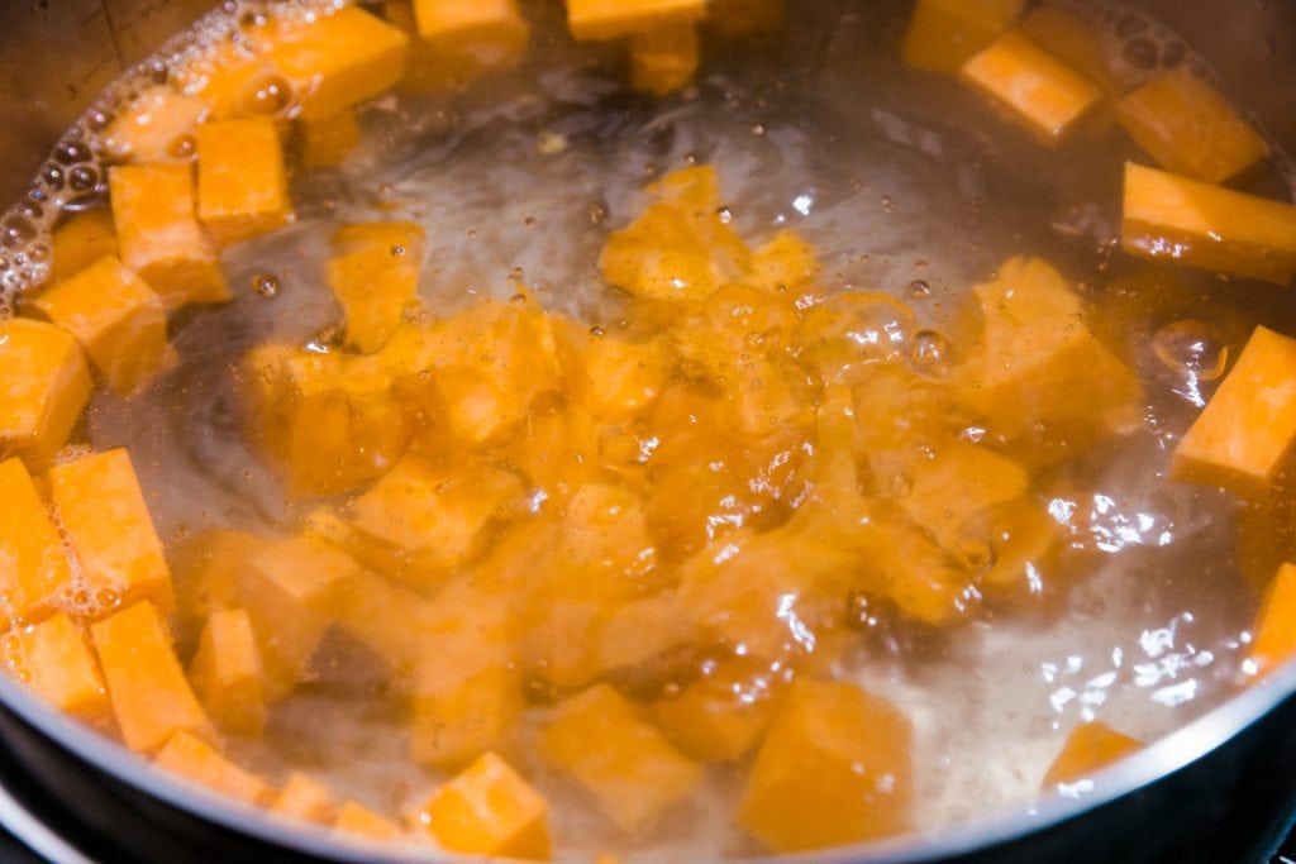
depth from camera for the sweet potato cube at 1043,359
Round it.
30 cm

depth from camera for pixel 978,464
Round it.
29 cm

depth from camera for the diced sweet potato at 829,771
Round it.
26 cm

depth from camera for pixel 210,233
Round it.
33 cm

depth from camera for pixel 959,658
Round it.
28 cm

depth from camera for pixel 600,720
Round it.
27 cm

